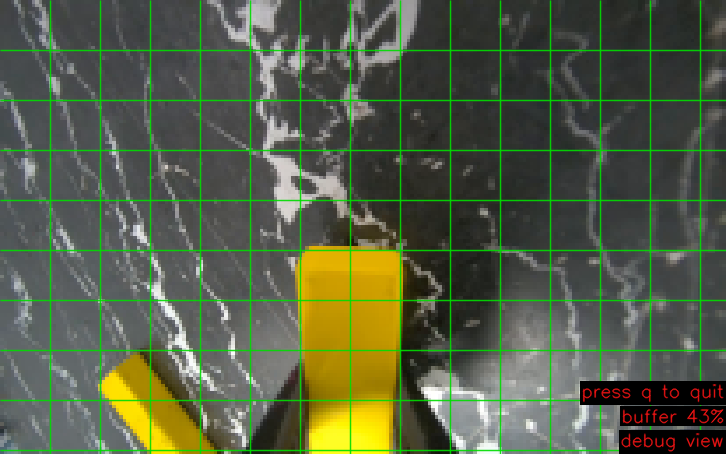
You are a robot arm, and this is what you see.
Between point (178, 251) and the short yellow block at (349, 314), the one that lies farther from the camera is point (178, 251).
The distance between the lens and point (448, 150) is 68 millimetres.
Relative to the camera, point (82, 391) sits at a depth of 185 millimetres.
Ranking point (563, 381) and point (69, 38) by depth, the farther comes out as point (69, 38).
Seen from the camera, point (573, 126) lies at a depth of 59 millimetres.
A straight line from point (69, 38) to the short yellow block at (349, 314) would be 144 millimetres long.
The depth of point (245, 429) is 135 millimetres.
